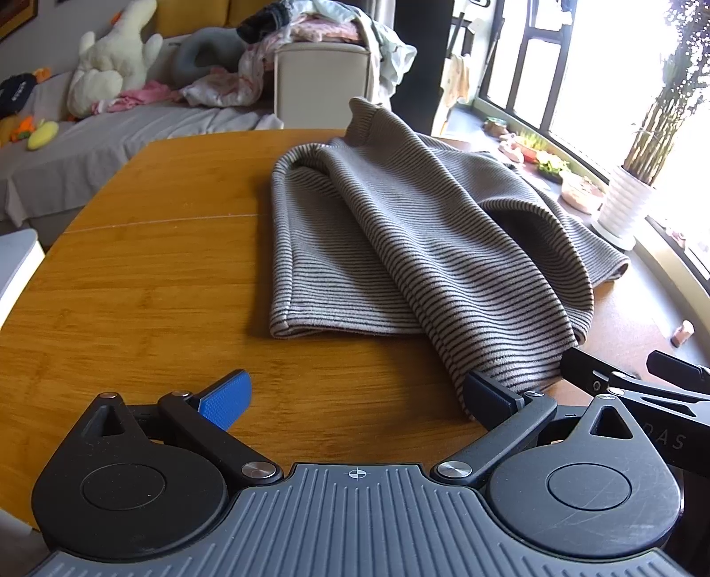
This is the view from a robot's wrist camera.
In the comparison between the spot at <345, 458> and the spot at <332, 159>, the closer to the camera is the spot at <345, 458>.
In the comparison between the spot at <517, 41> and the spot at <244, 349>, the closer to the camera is the spot at <244, 349>.
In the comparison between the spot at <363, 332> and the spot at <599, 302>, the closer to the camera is the spot at <363, 332>.
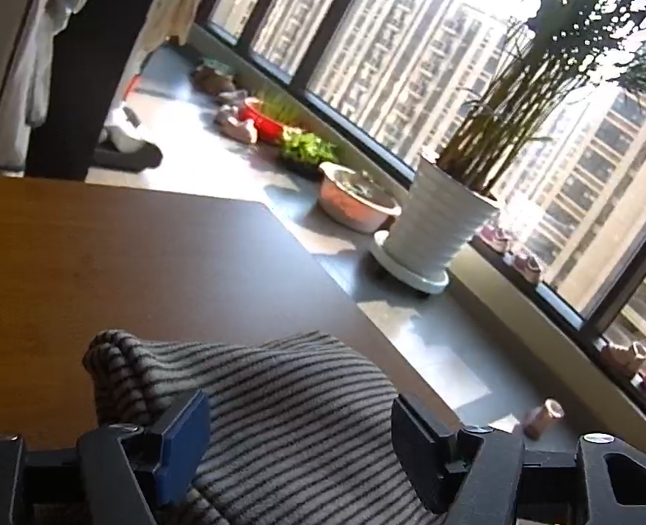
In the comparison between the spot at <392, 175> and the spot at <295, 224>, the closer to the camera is the spot at <295, 224>.
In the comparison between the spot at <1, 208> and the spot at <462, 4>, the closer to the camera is the spot at <1, 208>.
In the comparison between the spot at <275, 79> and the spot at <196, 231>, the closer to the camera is the spot at <196, 231>.
